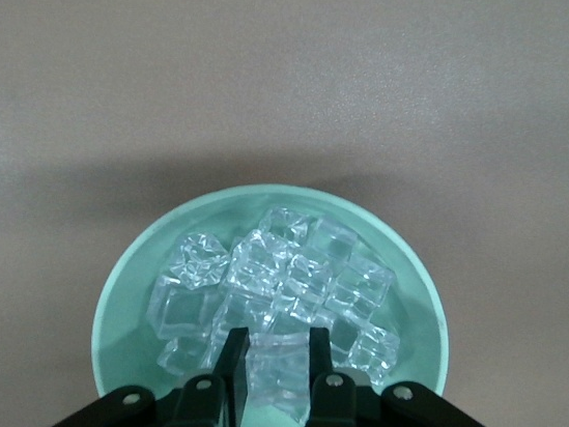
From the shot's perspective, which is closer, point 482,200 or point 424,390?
point 424,390

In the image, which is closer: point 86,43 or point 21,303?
point 86,43

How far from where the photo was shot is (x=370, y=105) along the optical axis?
18.6 centimetres

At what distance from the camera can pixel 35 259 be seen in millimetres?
206

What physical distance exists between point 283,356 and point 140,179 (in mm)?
106

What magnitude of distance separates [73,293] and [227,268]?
91 mm

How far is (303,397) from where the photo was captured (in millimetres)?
177

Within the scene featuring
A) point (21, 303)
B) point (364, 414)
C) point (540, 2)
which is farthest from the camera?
point (21, 303)

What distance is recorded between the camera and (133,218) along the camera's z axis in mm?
200

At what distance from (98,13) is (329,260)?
15.2 cm

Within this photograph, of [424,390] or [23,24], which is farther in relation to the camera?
[23,24]

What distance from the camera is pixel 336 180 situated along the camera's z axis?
0.633 feet

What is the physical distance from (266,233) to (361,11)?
0.109m

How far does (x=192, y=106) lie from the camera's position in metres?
0.189

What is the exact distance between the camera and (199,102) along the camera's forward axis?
18.8cm

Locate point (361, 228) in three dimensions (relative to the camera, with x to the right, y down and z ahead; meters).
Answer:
(0.030, 0.006, 0.157)

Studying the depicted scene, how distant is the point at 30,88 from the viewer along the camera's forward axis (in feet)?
0.623

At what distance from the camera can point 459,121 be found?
0.186m

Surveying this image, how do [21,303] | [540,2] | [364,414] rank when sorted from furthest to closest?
[21,303]
[540,2]
[364,414]

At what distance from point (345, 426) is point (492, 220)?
0.144 m

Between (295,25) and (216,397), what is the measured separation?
6.08 inches

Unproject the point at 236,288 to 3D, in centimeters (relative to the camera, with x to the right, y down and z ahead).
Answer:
(-2.0, 3.2, 17.4)

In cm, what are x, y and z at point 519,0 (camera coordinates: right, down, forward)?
(10.8, -9.7, 17.4)
